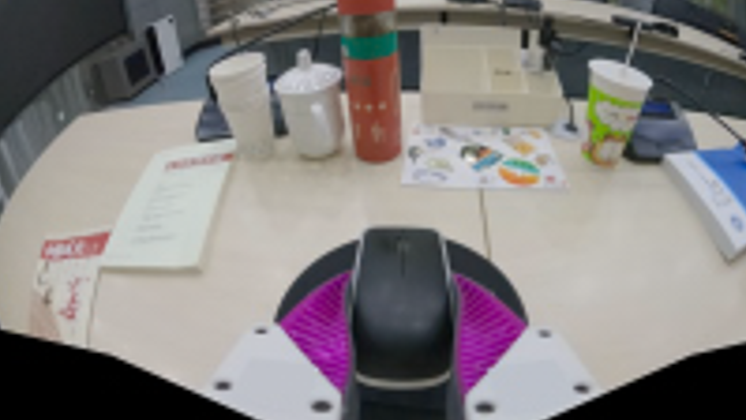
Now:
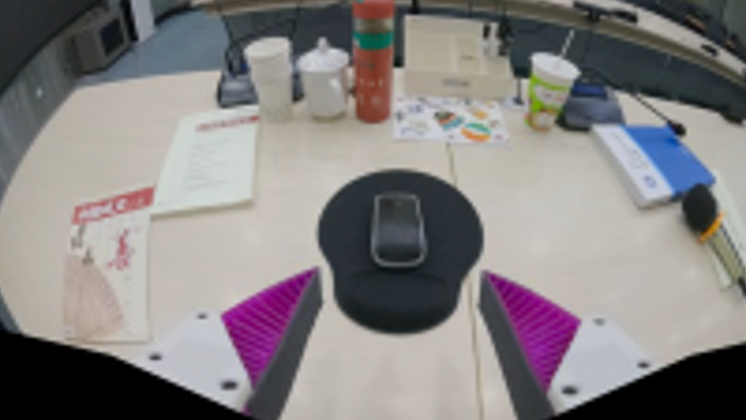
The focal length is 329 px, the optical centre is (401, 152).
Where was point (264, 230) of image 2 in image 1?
[209, 310]
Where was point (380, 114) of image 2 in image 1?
[386, 150]
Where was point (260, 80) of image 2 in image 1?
[228, 107]
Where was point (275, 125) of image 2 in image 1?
[251, 166]
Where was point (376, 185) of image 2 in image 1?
[369, 256]
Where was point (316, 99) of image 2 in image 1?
[299, 130]
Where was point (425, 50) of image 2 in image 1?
[448, 66]
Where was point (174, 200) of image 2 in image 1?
[122, 252]
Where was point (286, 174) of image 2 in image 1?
[251, 232]
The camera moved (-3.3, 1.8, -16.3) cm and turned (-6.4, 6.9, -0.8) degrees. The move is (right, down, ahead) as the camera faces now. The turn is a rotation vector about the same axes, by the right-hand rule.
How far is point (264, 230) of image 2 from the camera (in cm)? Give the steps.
Match in image 1: (209, 310)
Lens distortion: too large to triangulate
Estimated depth ≈ 40.1 cm
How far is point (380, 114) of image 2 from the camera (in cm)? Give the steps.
Match in image 1: (386, 150)
Lens distortion: small
Corrected for the turn = (386, 150) rotated by (6.4, -6.9, 0.8) degrees = (346, 112)
Disparity in x = 346 − 380 = -34 px
Pixels from centre = 346 − 401 = -55 px
Depth = (focal length × move right − pixels from centre × move ahead) ÷ disparity = (329 × (-3.3) − (-55) × (-16.3)) ÷ (-34) = (-1085.7 − 896.5) ÷ (-34) = -1982.2 ÷ (-34) = 58.3 cm
